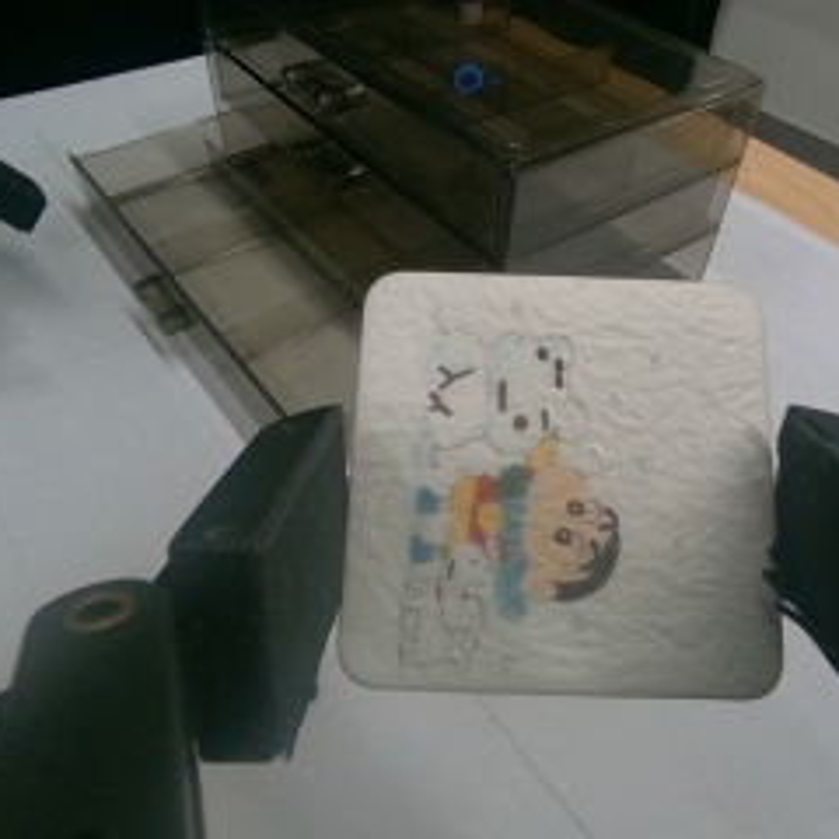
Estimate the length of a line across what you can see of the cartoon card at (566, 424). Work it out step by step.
Real size ≈ 5.4 cm
Edges: (559, 689), (571, 280)
Apparent size = √((571 - 559)² + (689 - 280)²) = 409 px
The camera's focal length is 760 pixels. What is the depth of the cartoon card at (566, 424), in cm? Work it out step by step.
Distance = focal length · real size / apparent size = 760 · 5.4 / 409 = 10.0 cm
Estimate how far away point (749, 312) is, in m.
0.105
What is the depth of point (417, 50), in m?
0.366
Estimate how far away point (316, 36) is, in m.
0.295
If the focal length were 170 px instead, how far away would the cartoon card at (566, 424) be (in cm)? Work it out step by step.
Distance = focal length · real size / apparent size = 170 · 5.4 / 409 = 2.2 cm
